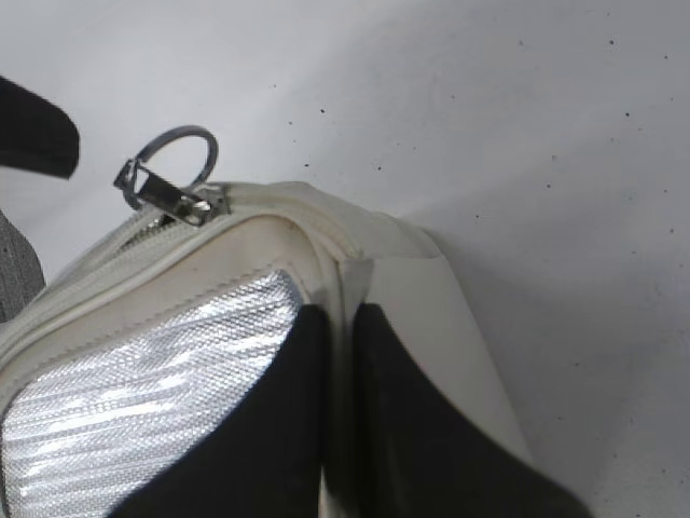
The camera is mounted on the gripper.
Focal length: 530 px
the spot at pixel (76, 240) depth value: 33 cm
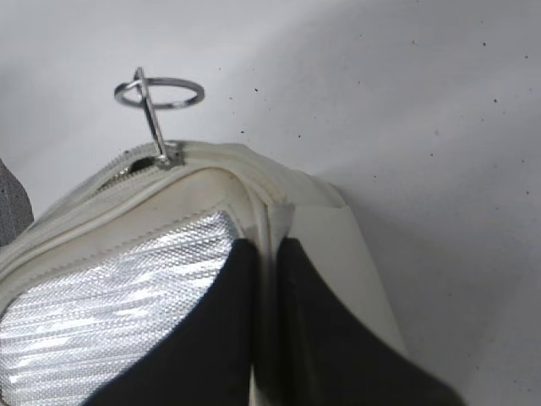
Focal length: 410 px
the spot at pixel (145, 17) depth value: 31 cm
